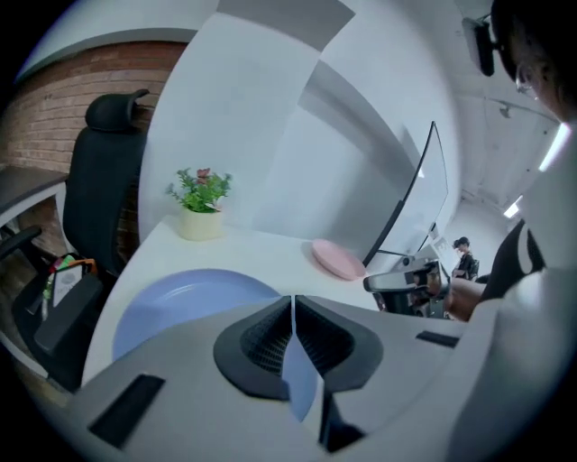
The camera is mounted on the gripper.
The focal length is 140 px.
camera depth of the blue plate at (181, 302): 160 millimeters
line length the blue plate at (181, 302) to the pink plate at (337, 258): 561 millimeters
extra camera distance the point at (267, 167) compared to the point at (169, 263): 205 millimeters
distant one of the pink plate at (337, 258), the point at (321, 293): The pink plate at (337, 258)
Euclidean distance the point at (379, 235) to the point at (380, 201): 398 millimeters
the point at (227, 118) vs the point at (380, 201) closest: The point at (227, 118)
